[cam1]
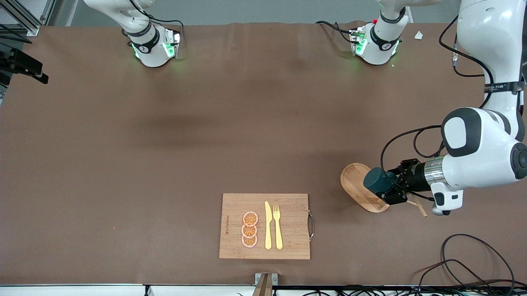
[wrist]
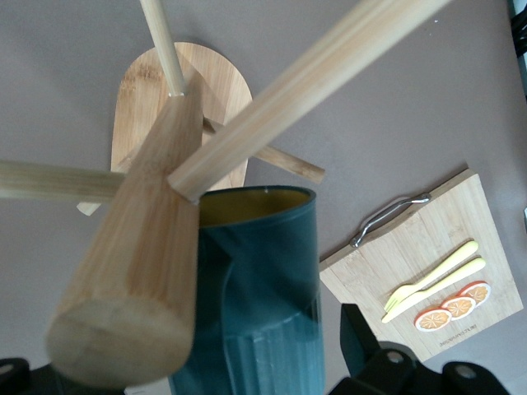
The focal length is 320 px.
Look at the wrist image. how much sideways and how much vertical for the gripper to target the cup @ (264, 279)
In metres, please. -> right 0.010 m, then up 0.044 m
